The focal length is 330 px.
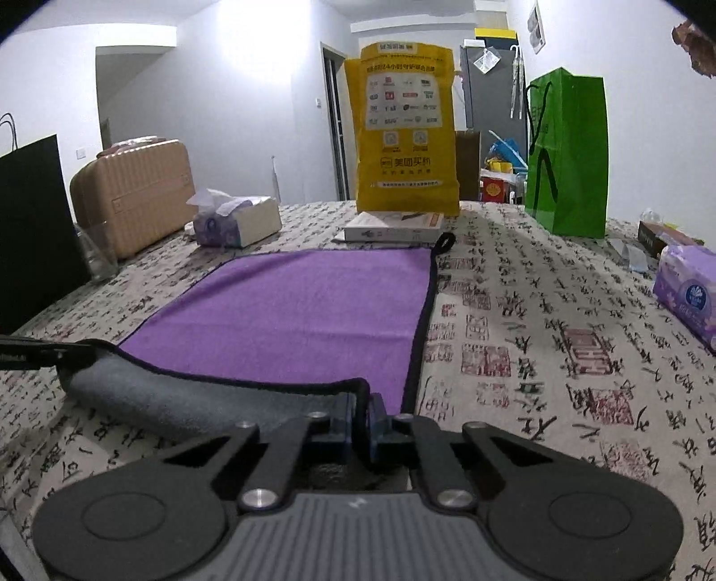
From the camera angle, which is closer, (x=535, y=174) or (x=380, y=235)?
(x=380, y=235)

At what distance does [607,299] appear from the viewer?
0.26 metres

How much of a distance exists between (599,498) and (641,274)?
0.41m

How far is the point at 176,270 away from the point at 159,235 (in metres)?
0.28

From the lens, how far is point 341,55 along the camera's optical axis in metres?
3.09

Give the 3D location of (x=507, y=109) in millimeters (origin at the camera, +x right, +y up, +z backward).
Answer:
(1290, 1862, -2258)

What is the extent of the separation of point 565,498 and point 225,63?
3.57 metres

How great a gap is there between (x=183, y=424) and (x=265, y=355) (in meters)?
0.10

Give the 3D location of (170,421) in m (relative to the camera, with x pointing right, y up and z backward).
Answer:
(-0.102, -0.053, -0.152)

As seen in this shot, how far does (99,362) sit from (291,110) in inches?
114.65

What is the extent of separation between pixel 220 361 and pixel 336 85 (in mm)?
4210

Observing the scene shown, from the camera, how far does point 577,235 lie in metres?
0.43

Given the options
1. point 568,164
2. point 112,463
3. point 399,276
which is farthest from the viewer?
point 568,164

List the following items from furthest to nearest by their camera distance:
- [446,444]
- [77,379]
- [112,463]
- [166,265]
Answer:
[166,265] → [77,379] → [112,463] → [446,444]

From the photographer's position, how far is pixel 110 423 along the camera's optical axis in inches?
7.13

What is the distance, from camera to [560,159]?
379mm

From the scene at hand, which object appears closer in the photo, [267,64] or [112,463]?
[112,463]

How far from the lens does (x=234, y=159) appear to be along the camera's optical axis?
2752mm

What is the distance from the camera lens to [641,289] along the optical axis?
0.27 metres

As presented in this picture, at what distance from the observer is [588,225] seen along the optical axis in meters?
0.41

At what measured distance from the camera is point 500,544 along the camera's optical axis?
0.135 ft

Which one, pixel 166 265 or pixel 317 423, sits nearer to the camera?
pixel 317 423

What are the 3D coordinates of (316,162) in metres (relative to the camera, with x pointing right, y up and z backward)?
(-0.426, 1.573, -2.991)
